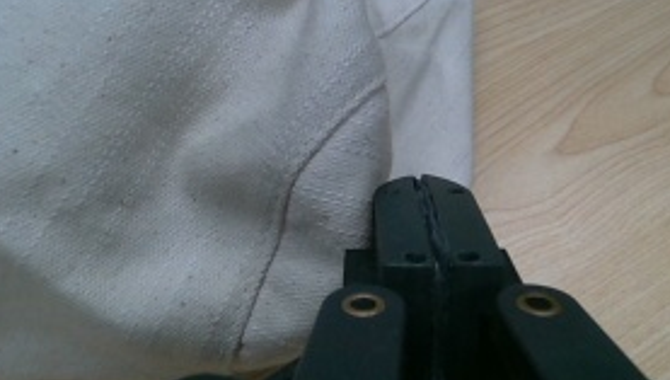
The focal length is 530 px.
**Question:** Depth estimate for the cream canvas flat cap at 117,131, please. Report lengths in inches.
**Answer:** Roughly 3.5 inches.

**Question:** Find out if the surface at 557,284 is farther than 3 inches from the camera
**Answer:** Yep

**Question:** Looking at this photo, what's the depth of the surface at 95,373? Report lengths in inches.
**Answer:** That's 4.1 inches.

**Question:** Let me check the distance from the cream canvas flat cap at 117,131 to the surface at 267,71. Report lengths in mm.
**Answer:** It comes to 28 millimetres.

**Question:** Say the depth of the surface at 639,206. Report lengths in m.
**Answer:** Looks like 0.176 metres.

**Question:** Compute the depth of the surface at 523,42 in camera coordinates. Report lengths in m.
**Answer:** 0.217 metres, roughly.

